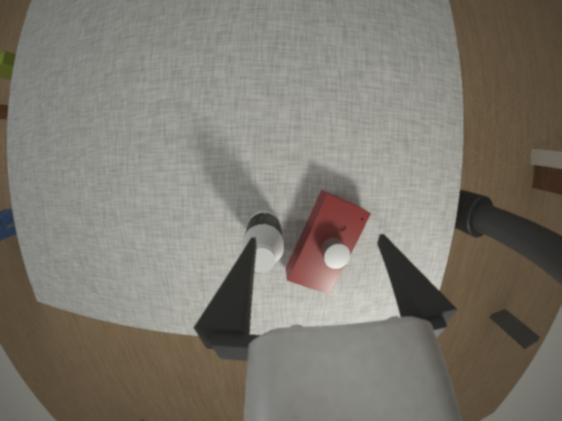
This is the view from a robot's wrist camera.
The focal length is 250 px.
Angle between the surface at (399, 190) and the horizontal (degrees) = 0
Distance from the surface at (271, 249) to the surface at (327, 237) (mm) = 115
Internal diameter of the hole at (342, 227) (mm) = 11
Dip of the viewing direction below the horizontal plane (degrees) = 77
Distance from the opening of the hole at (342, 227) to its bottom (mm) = 3
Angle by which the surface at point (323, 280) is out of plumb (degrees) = 90
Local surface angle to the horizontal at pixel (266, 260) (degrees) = 0
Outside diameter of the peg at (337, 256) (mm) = 38
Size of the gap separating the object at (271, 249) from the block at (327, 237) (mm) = 34
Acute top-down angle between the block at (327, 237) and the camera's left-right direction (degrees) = 67
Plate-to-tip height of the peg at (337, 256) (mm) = 27
